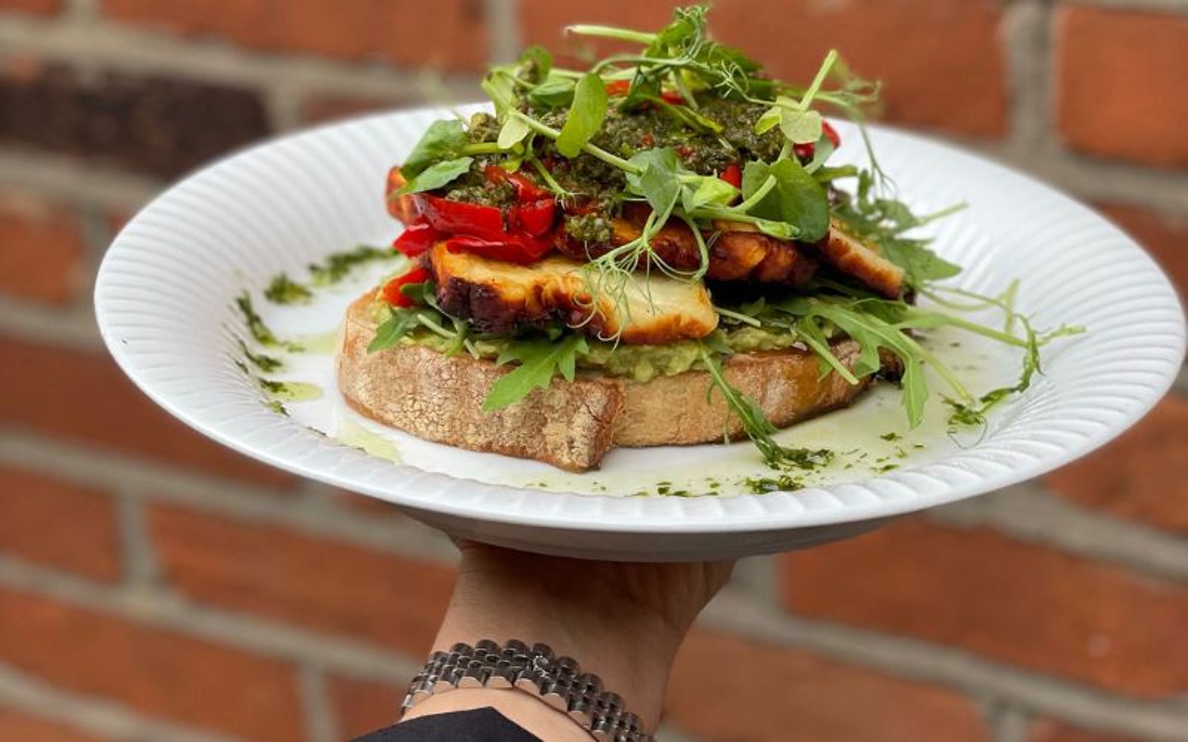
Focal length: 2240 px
[request] Checking: how far is the bread slice at 573,405 from my camera right now? A rough figure will do.
[reply] 62cm
[request] wondering how long the bread slice at 573,405 is
A rough figure will do.
[reply] 14cm
[request] Whats the length of the grilled halloumi slice at 568,299
A rough figure will do.
[reply] 8cm
